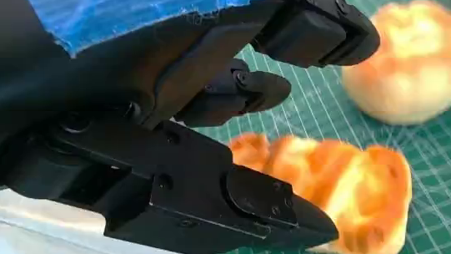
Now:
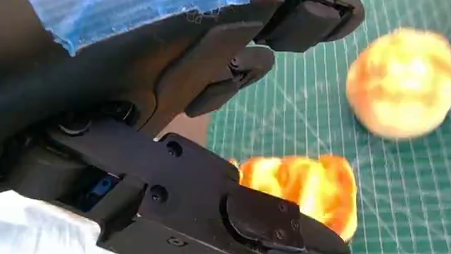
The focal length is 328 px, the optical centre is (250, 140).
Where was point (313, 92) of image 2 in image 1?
[305, 103]
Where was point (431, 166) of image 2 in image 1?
out of view
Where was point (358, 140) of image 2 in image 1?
[375, 136]
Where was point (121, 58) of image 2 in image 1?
on the gripper
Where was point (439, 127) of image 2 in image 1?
out of view
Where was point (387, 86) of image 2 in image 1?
[396, 56]
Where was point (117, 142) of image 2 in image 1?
on the gripper
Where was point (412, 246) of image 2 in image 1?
out of view
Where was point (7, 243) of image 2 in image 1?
out of view
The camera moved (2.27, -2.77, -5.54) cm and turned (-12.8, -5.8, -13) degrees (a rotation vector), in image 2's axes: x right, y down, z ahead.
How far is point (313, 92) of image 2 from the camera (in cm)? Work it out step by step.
Same point in image 1: (305, 103)
Lens distortion: small
Corrected for the turn = (305, 103) rotated by (12.8, 5.8, 13) degrees = (359, 43)
Shift in y = 43 - 92 = -49 px
Pixels from centre = 43 - 140 = -97 px
Depth = (focal length × move down - pixels from centre × move ahead) / shift = (328 × (-2.77) - (-97) × (-5.54)) / (-49) = (-908.56 - 537.38) / (-49) = -1445.94 / (-49) = 29.5 cm
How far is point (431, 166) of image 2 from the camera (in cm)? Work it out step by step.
Same point in image 1: out of view, so can't triangulate
Depth by eye ≈ 22.6 cm
